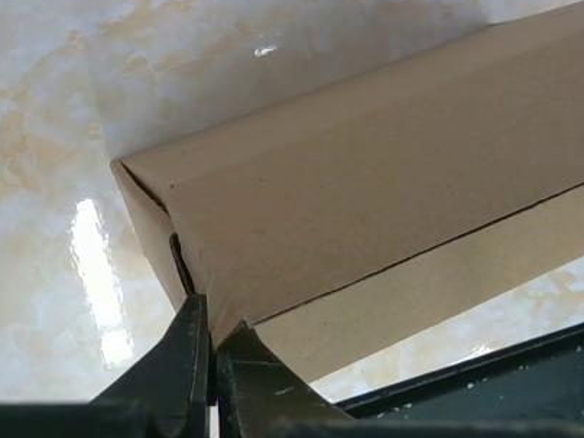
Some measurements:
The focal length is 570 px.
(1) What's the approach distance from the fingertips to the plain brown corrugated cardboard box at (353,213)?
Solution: About 24 mm along the axis.
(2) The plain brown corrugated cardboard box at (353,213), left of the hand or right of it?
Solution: Right.
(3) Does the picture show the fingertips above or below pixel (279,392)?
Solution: The fingertips appear above pixel (279,392) in the picture.
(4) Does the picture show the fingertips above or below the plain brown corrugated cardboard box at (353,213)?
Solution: In the picture, the fingertips are below the plain brown corrugated cardboard box at (353,213).
